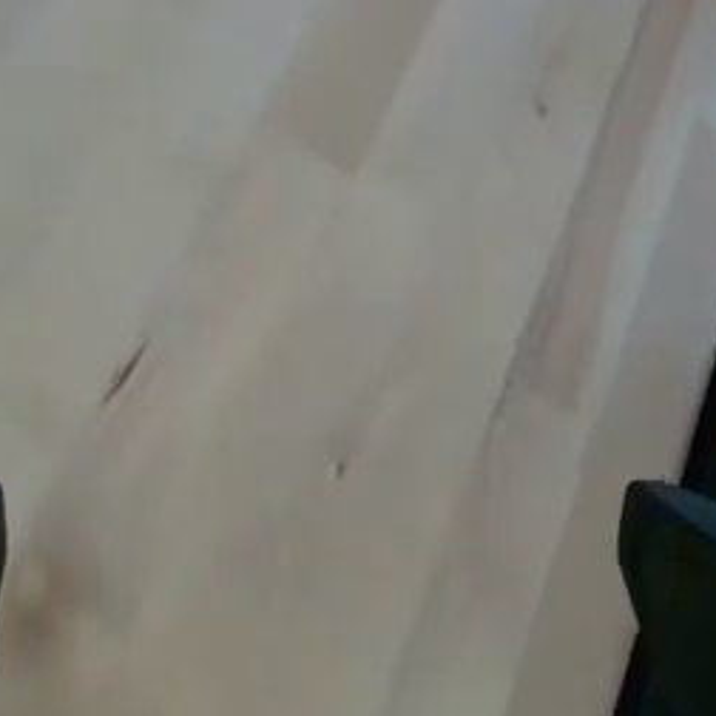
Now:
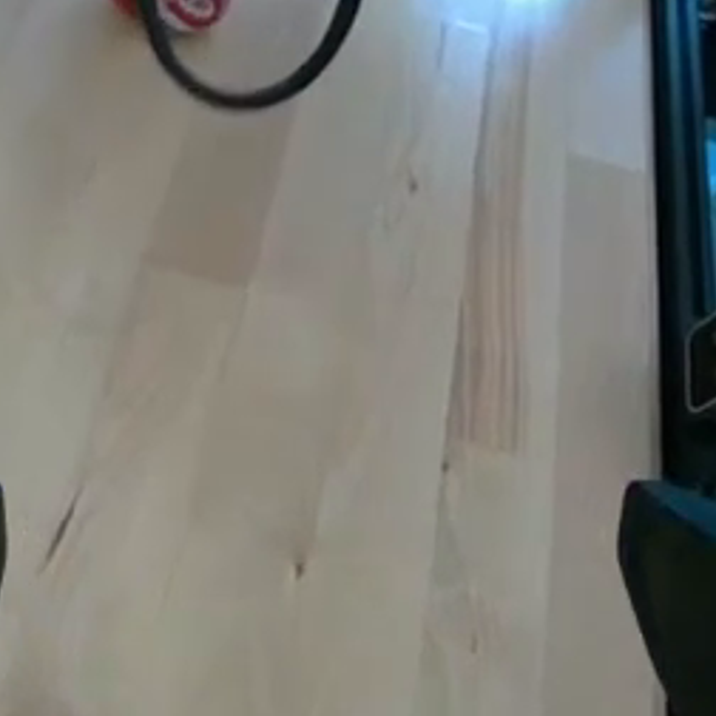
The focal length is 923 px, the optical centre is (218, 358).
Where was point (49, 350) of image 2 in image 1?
[147, 185]
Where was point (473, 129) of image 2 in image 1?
[614, 66]
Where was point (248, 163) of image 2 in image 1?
[387, 37]
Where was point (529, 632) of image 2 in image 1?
[530, 582]
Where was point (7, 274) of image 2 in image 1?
[119, 88]
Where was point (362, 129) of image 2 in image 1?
[508, 33]
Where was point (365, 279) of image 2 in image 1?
[470, 197]
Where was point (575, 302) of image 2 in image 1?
[659, 277]
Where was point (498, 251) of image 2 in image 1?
[603, 204]
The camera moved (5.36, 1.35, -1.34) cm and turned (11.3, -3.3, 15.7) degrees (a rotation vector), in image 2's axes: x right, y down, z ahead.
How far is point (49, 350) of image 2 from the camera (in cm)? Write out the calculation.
Match in image 1: (147, 185)
Lens distortion: small
Without the rotation = (147, 185) rotated by (-11.3, 3.3, -15.7) degrees = (182, 385)
Parallax in x = 182 − 49 = 133 px
Pixels from centre = 182 − 218 = -36 px
Depth = (focal length × move right − pixels from centre × move ahead) / parallax = (923 × 5.36 − (-36) × (-1.34)) / 133 = (4947.28 − 48.24) / 133 = 4899.04 / 133 = 36.8 cm
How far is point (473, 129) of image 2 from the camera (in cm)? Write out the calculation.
Match in image 1: (614, 66)
Lens distortion: small
Without the rotation = (614, 66) rotated by (-11.3, 3.3, -15.7) degrees = (588, 151)
Parallax in x = 588 − 473 = 115 px
Pixels from centre = 588 − 218 = 370 px
Depth = (focal length × move right − pixels from centre × move ahead) / parallax = (923 × 5.36 − 370 × (-1.34)) / 115 = (4947.28 − (-495.8)) / 115 = 5443.08 / 115 = 47.3 cm
